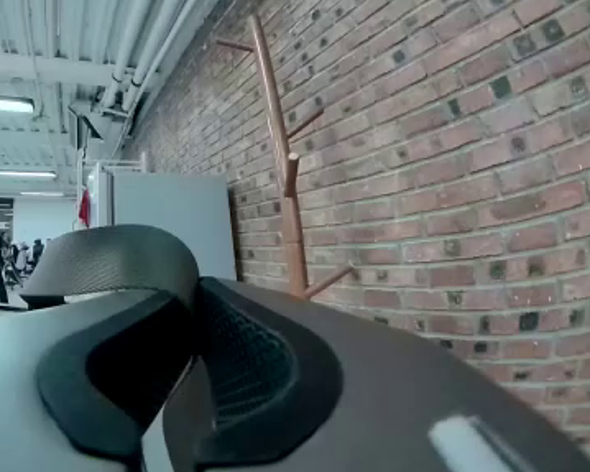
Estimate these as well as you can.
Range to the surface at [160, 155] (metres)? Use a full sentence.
Judging by eye, the surface at [160, 155] is 1.73 metres from the camera.
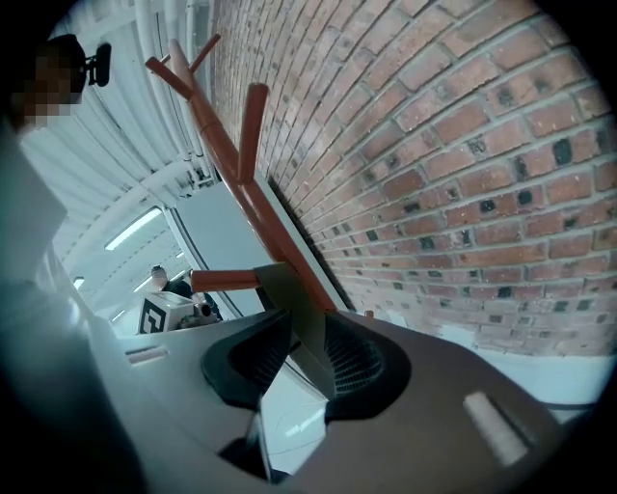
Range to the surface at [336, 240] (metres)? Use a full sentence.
Judging by eye, the surface at [336, 240] is 0.68 metres from the camera.
